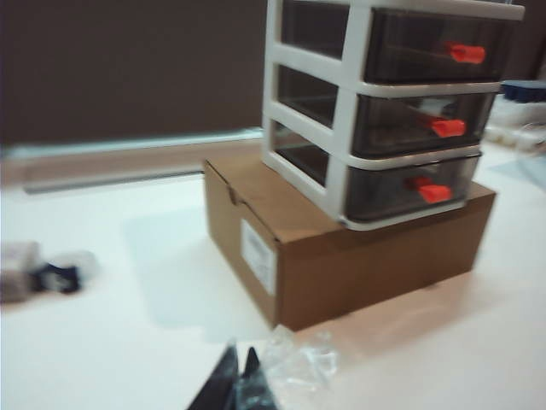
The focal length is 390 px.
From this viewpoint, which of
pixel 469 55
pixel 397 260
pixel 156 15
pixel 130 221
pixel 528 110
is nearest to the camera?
pixel 469 55

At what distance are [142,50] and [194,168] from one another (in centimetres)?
20.3

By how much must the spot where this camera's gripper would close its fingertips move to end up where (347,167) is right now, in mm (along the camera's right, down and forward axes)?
(57, -65, 177)

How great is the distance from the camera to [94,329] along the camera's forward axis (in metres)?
0.31

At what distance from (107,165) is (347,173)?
1.455 ft

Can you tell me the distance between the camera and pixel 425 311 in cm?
34.8

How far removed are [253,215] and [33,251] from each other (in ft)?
0.68

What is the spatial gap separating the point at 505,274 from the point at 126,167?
51.7 centimetres

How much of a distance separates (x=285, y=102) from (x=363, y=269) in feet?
0.53

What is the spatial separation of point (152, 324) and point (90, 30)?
465 mm

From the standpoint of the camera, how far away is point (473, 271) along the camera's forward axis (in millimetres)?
409

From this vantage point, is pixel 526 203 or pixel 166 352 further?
pixel 526 203

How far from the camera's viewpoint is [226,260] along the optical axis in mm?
395

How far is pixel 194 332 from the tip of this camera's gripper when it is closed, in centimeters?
23.5

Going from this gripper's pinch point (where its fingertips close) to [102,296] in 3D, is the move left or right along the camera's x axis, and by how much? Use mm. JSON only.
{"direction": "left", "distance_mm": 147}

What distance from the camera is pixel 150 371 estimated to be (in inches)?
11.00

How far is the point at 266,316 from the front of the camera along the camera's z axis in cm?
31.7

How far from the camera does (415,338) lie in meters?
0.32

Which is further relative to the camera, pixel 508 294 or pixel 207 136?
pixel 207 136

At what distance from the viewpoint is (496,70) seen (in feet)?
0.95

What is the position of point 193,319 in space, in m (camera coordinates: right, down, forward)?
(-0.073, 0.094, 0.325)

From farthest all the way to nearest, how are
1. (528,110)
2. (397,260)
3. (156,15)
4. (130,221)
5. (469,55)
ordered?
(528,110) → (156,15) → (130,221) → (397,260) → (469,55)

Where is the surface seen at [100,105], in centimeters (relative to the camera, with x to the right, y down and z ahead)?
(-28.8, -16.1, 62.3)

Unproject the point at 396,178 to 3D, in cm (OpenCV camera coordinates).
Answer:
(8.5, -2.1, 28.6)

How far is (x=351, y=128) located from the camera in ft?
0.85

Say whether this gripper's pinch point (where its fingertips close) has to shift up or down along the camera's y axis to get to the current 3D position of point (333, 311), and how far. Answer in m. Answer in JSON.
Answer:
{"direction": "down", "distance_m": 0.050}
